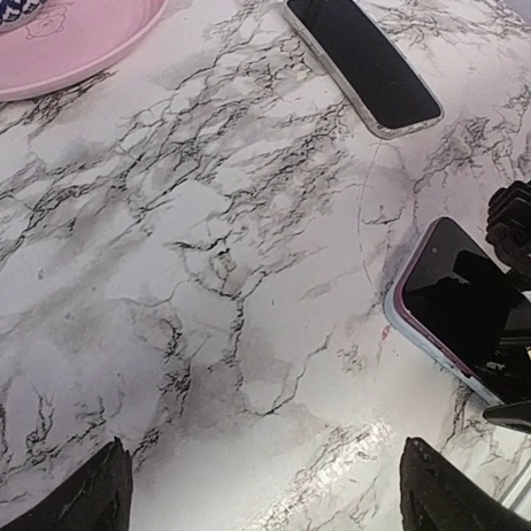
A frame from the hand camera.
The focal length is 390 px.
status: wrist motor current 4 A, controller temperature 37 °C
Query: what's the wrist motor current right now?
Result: the wrist motor current is 4 A.
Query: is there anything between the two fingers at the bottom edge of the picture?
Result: no, those gripper fingers are open and not holding anything.
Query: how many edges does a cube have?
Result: a cube has 12 edges.
Query: Gripper needs to go left or right to reach the phone at (462, 307)?
Result: Right.
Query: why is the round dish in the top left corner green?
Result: it's actually pink, not green
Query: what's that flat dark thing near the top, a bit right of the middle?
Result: it looks like a phone lying flat with its dark screen up.
